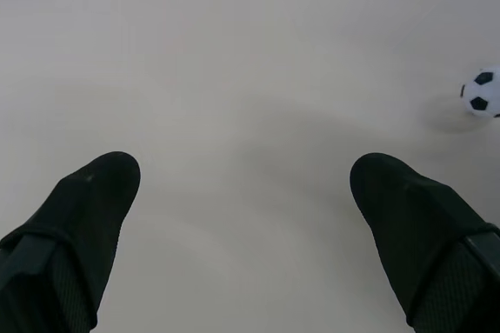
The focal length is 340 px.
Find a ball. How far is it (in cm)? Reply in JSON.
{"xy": [483, 93], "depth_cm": 15.4}
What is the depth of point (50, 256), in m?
0.059
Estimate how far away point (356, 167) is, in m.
0.103
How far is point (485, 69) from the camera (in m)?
0.155
